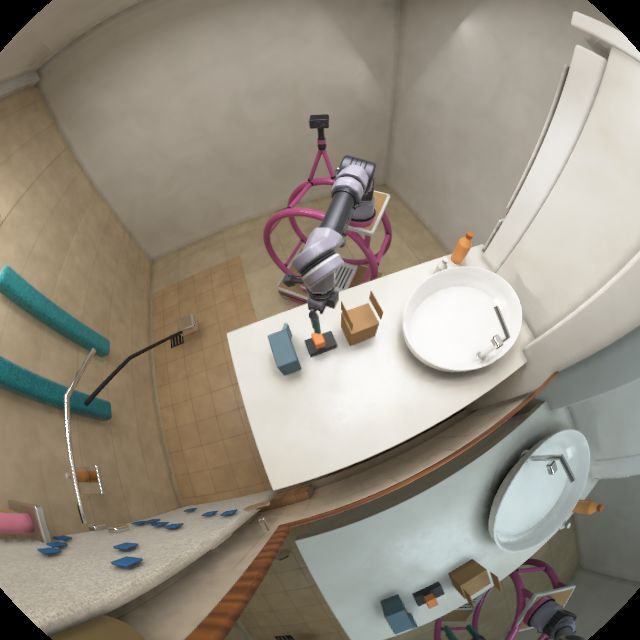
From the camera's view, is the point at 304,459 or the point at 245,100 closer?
the point at 304,459

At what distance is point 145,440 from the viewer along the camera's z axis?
1467mm

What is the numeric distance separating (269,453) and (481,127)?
8.050 feet

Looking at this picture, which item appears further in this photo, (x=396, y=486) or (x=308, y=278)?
(x=396, y=486)

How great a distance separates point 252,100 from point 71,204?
1.780 m

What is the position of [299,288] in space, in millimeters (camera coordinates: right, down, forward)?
(-166, -255, 2024)

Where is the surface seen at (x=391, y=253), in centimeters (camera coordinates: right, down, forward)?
(71.3, -66.4, 238.2)

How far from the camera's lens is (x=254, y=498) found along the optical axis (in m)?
1.060

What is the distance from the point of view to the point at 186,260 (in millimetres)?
2544

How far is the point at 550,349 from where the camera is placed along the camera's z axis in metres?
0.778

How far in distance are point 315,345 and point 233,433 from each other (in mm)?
1242

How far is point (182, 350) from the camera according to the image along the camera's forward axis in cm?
203.7

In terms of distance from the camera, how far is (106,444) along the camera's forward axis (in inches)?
41.32

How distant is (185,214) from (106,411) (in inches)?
83.36

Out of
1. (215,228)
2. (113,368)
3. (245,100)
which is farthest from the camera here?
(215,228)

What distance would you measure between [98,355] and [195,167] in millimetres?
1880

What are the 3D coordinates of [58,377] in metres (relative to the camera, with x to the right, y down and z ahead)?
(-1.508, 0.332, 0.856)

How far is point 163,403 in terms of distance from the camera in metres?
1.819

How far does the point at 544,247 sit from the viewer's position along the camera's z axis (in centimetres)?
77.4

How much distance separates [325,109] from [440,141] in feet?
3.742

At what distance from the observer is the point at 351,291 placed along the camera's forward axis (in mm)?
1170

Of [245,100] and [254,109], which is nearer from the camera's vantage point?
[245,100]

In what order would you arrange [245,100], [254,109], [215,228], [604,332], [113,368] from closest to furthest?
[604,332]
[113,368]
[245,100]
[254,109]
[215,228]
